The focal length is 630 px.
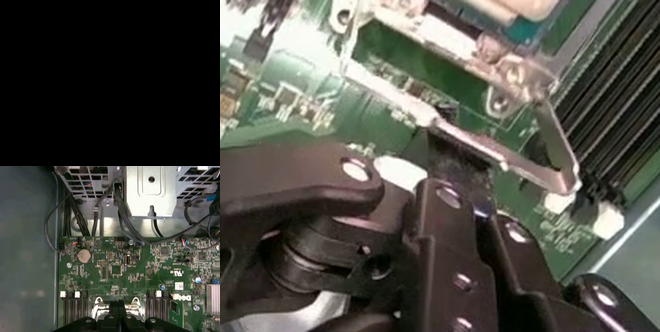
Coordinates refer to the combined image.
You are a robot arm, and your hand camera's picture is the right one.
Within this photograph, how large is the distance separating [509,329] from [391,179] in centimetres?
4.5

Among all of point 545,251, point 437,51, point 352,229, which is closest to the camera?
point 352,229

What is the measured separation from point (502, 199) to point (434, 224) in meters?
0.110

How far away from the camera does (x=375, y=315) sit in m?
0.088

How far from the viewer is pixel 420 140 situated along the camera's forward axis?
16.2cm

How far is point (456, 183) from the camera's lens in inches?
5.73

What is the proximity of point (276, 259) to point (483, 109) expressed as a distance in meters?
0.112

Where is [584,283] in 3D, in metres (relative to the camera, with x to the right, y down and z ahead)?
(0.028, 0.023, 0.124)

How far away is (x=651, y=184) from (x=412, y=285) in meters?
0.150

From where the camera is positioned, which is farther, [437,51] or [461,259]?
[437,51]

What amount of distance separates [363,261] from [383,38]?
0.096 metres

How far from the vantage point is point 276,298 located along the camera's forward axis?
105 millimetres

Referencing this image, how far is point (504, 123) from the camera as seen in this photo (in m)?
0.209

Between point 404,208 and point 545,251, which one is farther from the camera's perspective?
point 545,251

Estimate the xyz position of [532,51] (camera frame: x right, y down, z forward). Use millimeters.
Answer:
(28, -34, 194)

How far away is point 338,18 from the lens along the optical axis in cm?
18.8

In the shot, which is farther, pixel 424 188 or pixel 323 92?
pixel 323 92

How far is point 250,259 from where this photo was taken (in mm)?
104

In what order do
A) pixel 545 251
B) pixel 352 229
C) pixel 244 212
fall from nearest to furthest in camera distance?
pixel 244 212, pixel 352 229, pixel 545 251

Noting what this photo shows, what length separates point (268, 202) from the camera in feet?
0.308

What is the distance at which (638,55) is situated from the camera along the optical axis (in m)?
0.198

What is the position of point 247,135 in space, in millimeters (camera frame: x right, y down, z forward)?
(-64, -10, 207)
